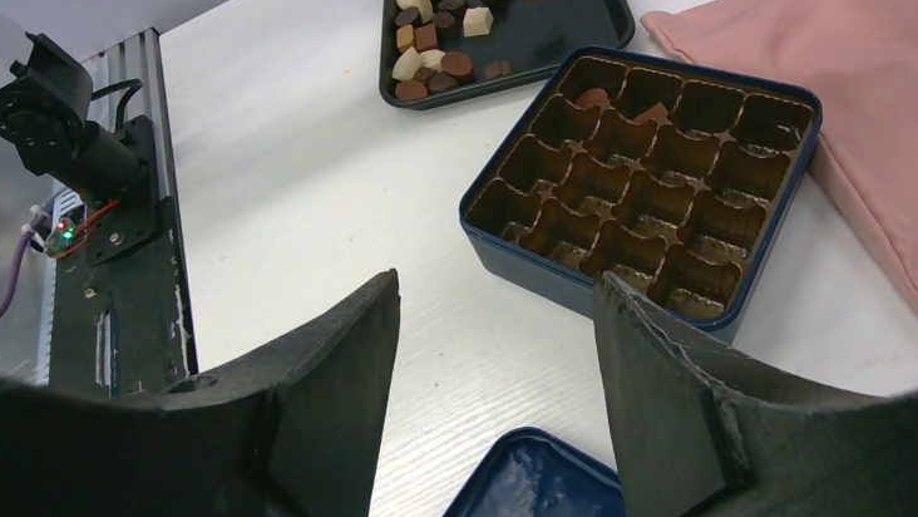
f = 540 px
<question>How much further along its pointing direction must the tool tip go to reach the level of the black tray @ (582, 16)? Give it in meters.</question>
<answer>0.407 m</answer>
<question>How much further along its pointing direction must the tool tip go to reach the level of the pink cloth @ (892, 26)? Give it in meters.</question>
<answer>0.269 m</answer>
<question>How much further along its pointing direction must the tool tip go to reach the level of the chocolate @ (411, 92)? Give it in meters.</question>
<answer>0.327 m</answer>
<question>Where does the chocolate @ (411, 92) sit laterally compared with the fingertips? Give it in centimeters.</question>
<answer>left: 8.0 cm</answer>
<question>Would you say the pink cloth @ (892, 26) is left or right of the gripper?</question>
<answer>right</answer>
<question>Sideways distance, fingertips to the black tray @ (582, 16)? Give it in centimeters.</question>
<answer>right: 8.2 cm</answer>
